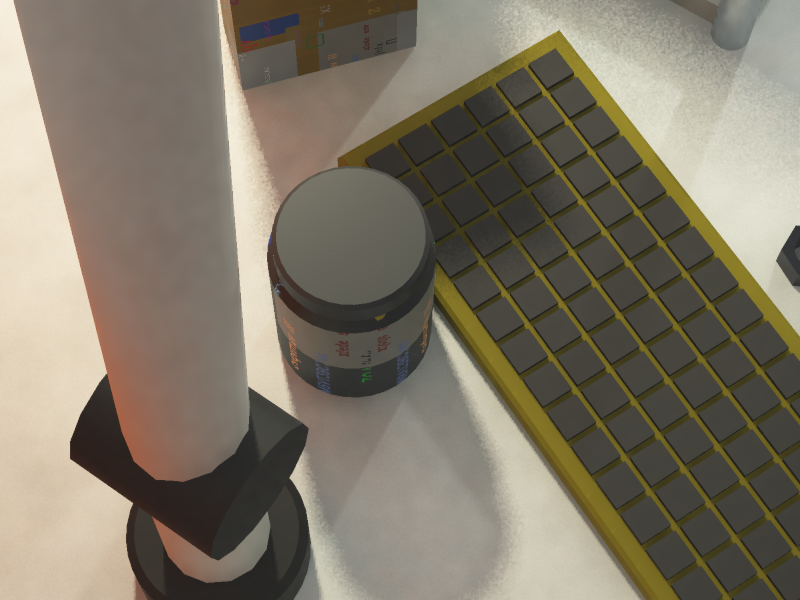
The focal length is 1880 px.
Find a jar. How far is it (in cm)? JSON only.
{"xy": [352, 280], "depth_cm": 77.7}
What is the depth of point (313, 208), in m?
0.79
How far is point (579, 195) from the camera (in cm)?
89.6
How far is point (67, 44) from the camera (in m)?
0.41
